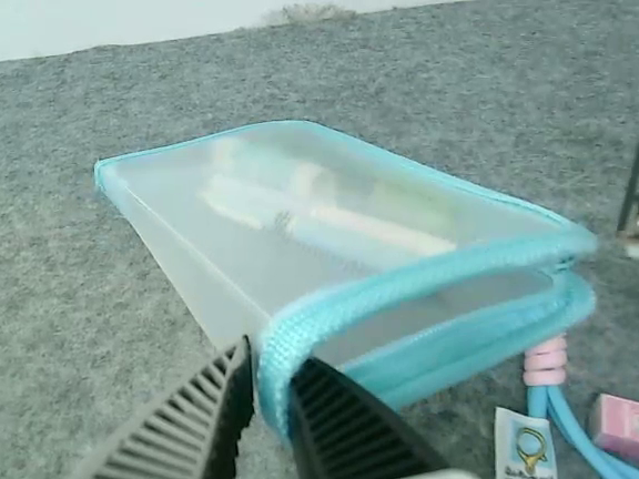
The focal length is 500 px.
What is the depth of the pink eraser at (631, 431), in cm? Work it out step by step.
Physical span: about 1.9 cm
Endpoints: (625, 456), (638, 403)
Span in pixels = sqrt((638 - 625)^2 + (456 - 403)^2) = 55 px
Depth = focal length * physical span / span in pixels = 500 * 1.9 / 55 = 17.3 cm
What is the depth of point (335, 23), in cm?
35.1
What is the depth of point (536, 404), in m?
0.178
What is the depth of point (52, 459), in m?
0.188
